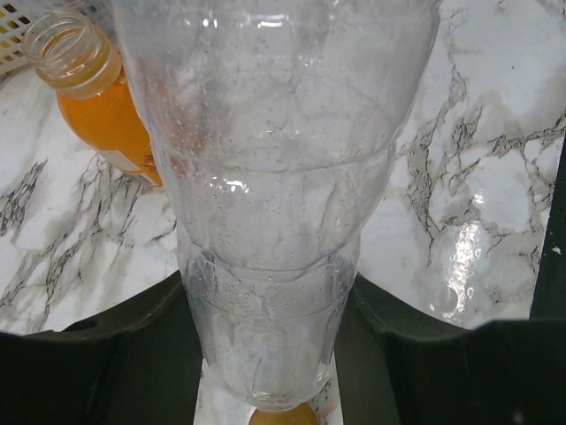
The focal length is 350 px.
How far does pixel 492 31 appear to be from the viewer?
0.886ft

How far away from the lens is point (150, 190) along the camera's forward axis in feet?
0.879

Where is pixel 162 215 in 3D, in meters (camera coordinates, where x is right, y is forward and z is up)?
(-0.092, 0.259, 0.001)

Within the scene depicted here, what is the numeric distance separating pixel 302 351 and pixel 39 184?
303 millimetres

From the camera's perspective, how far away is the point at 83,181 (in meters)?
0.281

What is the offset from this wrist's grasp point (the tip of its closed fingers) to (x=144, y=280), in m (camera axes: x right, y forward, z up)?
(-0.093, 0.094, -0.026)

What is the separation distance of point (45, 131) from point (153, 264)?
0.572 ft

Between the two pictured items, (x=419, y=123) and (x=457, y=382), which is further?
(x=419, y=123)

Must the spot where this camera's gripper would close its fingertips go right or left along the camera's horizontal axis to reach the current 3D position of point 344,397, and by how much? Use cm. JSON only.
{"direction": "right", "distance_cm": 2.6}

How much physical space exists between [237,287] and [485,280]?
0.642 ft

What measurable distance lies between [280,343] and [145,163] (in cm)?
19.5

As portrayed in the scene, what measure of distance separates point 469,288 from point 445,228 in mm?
39

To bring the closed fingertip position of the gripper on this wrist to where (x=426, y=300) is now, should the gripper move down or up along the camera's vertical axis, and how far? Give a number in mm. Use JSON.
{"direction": "down", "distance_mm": 32}

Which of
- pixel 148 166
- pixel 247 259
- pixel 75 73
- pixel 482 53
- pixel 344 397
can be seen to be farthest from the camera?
pixel 482 53

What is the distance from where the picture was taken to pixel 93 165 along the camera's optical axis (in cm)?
28.6

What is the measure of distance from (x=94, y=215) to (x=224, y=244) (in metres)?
0.246

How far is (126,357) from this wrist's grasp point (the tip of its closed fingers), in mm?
85

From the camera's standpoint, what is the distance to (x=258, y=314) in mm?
68

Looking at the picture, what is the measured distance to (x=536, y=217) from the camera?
0.217m

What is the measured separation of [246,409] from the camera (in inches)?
8.06

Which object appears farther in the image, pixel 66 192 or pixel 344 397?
pixel 66 192

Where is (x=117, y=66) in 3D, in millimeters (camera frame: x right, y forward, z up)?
(-93, 189, 82)

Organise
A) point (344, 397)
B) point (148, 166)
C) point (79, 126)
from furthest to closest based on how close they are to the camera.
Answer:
1. point (148, 166)
2. point (79, 126)
3. point (344, 397)

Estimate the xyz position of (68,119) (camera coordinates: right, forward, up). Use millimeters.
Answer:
(-127, 201, 57)

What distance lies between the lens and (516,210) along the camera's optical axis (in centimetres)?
22.1

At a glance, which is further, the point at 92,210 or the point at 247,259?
the point at 92,210

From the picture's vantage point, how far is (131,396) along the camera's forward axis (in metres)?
0.071
